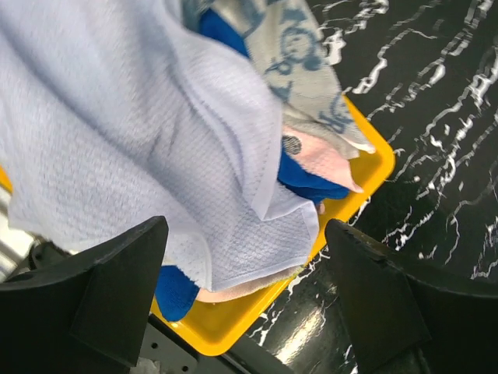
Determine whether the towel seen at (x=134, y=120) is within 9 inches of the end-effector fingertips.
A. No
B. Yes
B
